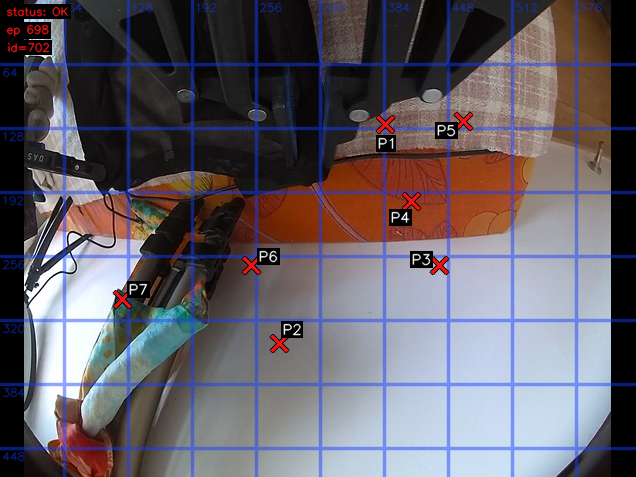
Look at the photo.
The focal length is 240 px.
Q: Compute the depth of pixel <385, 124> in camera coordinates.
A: around 0.132 m
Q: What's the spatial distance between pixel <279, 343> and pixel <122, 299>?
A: around 0.109 m
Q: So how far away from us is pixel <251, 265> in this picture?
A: around 0.212 m
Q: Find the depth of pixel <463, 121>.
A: around 0.118 m
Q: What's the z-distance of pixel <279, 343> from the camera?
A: around 0.149 m
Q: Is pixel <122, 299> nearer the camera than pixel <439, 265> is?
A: yes
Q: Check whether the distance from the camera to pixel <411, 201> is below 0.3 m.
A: yes
